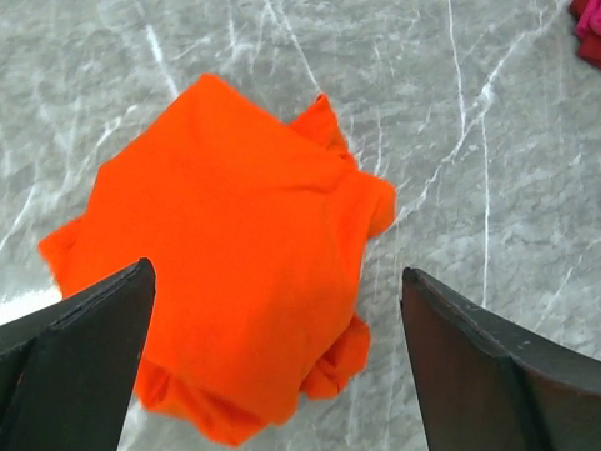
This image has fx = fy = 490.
Seen from the camera, the spot at column 54, row 51 lies at a depth of 0.348 meters.
Seen from the camera, the spot at column 442, row 262 lies at a depth of 0.393 meters.
Seen from the camera, the spot at column 225, row 289 lies at a depth of 0.276 meters.
Seen from the camera, the spot at column 56, row 194 lies at a depth of 0.332 meters.
Seen from the camera, the spot at column 525, row 104 lies at a depth of 0.438 meters.
